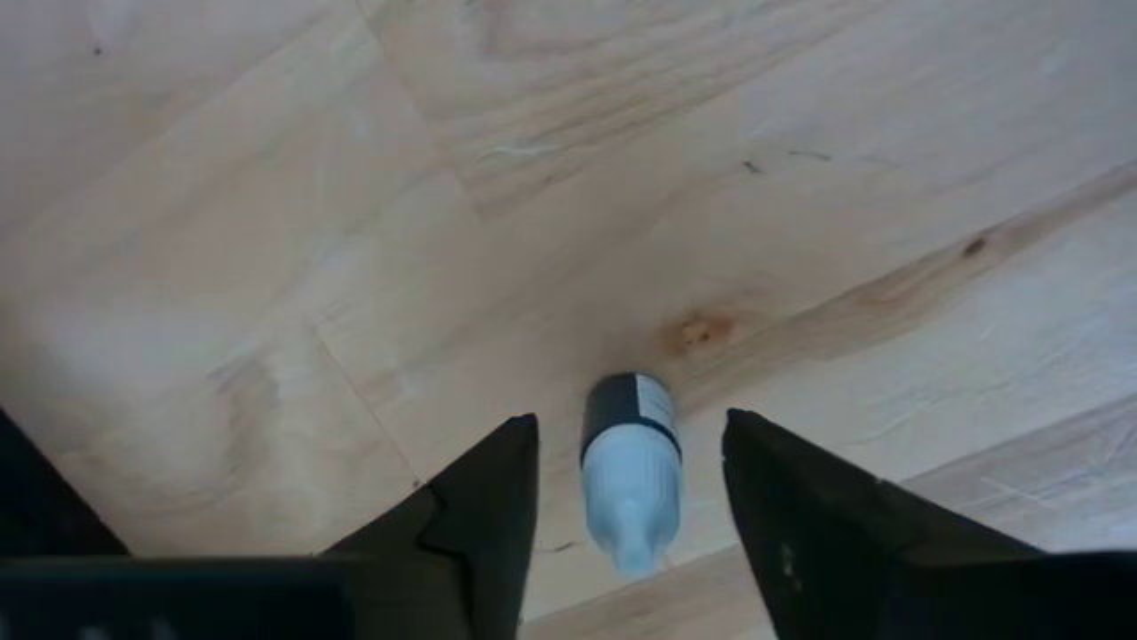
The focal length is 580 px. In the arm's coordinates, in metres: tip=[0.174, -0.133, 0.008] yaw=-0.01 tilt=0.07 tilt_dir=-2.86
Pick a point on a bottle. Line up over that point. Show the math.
Bottle: pixel (629, 443)
Going straight down, the gripper lands at: (626, 426)
Gap right in the image ≈ 0.001 m
Gap up in the image ≈ 0.004 m
Image right, in the arm's axes = (cos(yaw), sin(yaw)) = (cos(-0.01), sin(-0.01)) = (1.000, -0.010)
Image up, in the arm's axes = (-sin(yaw), cos(yaw)) = (0.010, 1.000)
Move = gap right · image right + gap up · image up = 0.001 · (1.000, -0.010) + 0.004 · (0.010, 1.000) = (0.001, 0.004) m
Target = tip + move = (0.174, -0.133) + (0.001, 0.004) = (0.175, -0.129) m
Length of the move = √(0.001² + 0.004²) = 0.004 m
Lined up already (within 0.02 m)? 0.004 < 0.02, so yes
